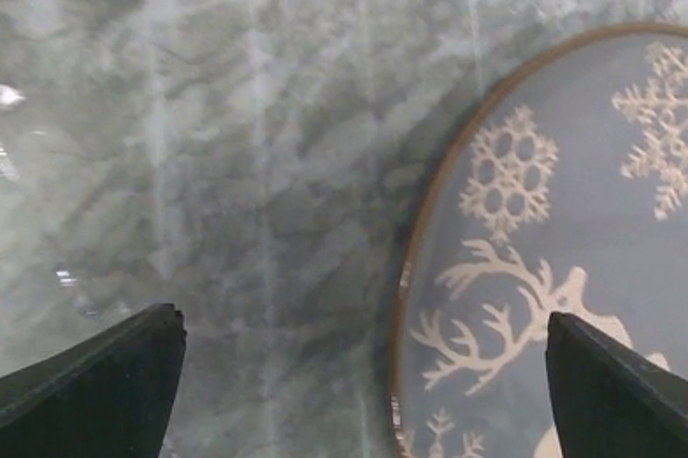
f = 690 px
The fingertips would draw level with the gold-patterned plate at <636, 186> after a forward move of 9.4 cm.
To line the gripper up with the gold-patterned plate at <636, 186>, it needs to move 9.4 cm right.
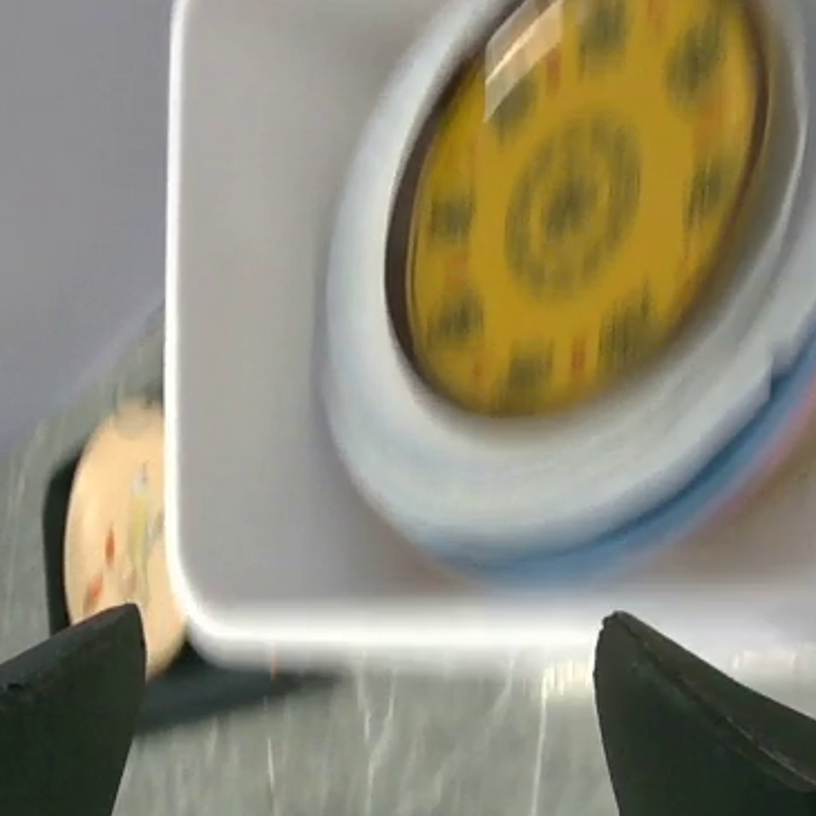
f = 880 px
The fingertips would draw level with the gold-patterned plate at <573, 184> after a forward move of 17.4 cm.
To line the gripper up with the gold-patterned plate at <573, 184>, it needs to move 5.9 cm right.
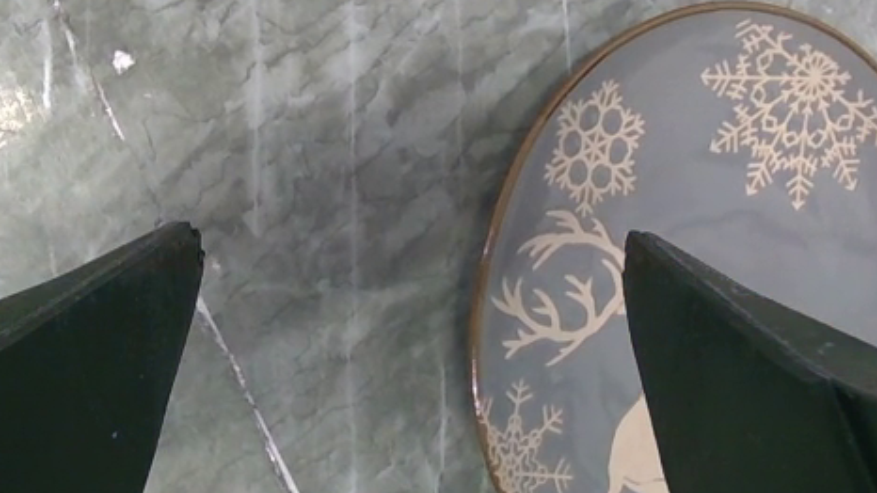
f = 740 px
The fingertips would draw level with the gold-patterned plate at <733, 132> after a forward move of 9.4 cm.
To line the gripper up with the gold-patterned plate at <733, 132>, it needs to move 11.0 cm right.
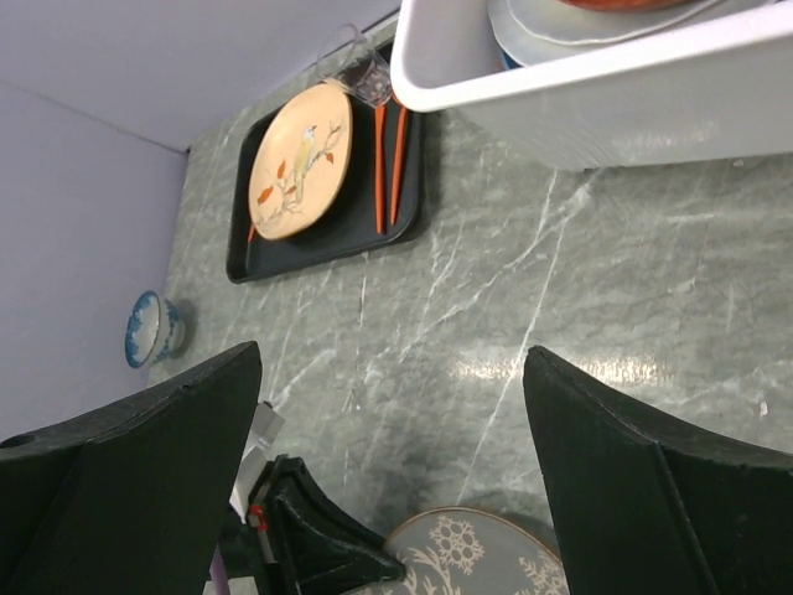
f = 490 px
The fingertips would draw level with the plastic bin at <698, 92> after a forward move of 12.7 cm.
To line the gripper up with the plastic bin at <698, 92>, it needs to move 13.5 cm right.
